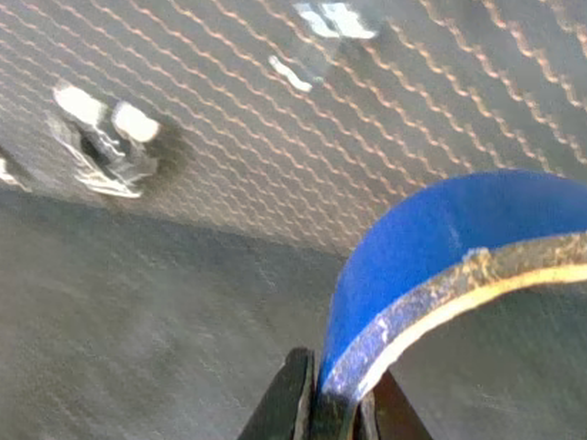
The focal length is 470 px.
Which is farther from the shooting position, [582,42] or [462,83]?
[462,83]

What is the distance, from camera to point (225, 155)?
34.6 centimetres

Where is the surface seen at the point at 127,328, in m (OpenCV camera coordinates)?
(-0.139, 0.091, 0.407)

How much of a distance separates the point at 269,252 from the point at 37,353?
0.219m

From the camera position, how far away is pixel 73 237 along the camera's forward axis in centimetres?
46.1

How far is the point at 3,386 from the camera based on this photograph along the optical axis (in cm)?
41.6

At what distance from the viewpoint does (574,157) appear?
247 millimetres

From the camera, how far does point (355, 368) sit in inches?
3.10

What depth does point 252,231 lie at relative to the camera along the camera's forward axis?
0.412 meters

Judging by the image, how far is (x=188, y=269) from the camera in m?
0.414

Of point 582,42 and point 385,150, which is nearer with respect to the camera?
point 582,42

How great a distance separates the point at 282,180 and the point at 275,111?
0.077m

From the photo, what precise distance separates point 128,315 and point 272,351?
0.134m

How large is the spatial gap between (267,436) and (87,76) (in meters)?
0.299

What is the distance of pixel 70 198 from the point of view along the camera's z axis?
48.2 cm

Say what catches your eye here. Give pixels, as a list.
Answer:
- blue tape roll [505,237]

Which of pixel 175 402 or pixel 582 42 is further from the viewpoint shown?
pixel 175 402

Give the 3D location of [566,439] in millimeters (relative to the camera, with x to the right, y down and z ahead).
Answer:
(176, 142, 288)
